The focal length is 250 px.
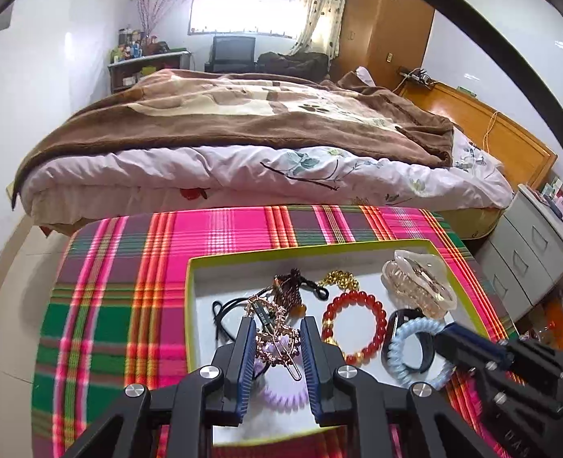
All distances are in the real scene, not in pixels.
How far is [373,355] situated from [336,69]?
2.650 meters

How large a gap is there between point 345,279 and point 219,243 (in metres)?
0.139

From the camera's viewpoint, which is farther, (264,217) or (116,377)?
(264,217)

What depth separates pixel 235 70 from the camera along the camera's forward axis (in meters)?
2.058

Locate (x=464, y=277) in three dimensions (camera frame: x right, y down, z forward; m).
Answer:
(0.265, 0.061, 0.284)

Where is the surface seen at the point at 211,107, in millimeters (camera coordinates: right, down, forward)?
(-246, -444, 798)

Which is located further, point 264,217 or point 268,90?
point 268,90

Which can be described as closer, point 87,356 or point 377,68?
point 87,356

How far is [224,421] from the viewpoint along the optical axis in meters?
0.060

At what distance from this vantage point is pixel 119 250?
0.235 meters

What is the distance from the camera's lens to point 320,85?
1775 mm

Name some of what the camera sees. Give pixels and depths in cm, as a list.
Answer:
- rose-gold hair clip [274, 334]: 13.4 cm

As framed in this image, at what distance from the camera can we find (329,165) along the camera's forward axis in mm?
577

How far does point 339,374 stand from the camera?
0.235 feet

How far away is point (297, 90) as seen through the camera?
53.26 inches

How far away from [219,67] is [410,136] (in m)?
1.960

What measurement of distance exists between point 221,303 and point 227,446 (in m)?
0.122

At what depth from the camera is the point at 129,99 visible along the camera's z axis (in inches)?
28.00
